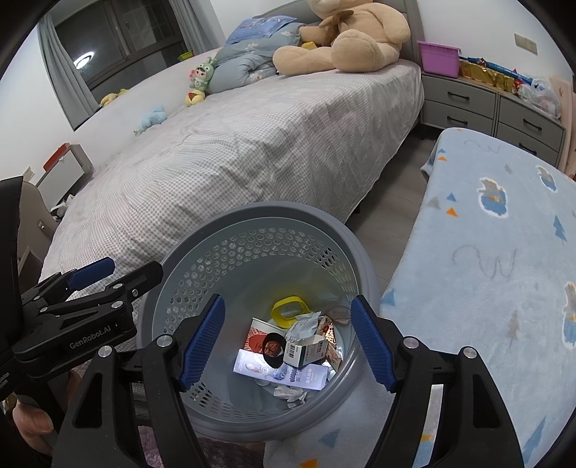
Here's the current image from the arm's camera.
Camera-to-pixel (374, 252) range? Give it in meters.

I'd estimate 0.701 metres.

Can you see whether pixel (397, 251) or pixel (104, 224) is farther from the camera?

I'd go with pixel (397, 251).

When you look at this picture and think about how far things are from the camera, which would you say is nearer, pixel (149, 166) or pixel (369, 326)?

That would be pixel (369, 326).

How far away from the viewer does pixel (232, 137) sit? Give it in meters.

Depth: 0.367 metres.

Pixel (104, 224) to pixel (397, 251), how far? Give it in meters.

~0.804 metres

